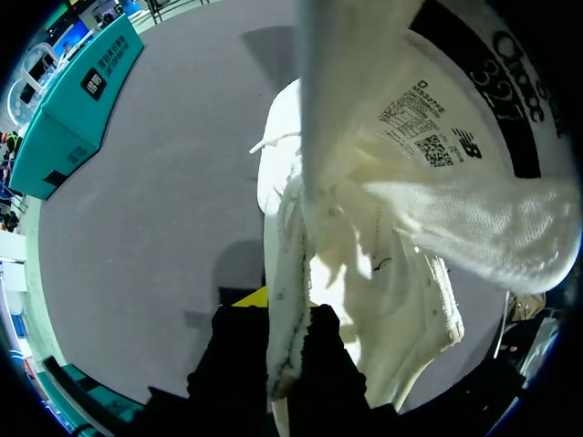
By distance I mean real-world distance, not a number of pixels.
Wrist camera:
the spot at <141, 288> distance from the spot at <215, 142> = 0.170 meters
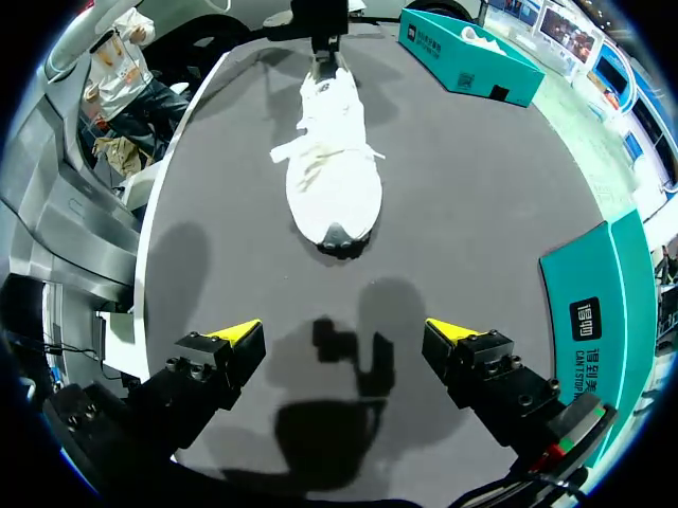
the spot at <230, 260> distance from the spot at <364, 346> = 0.193 meters
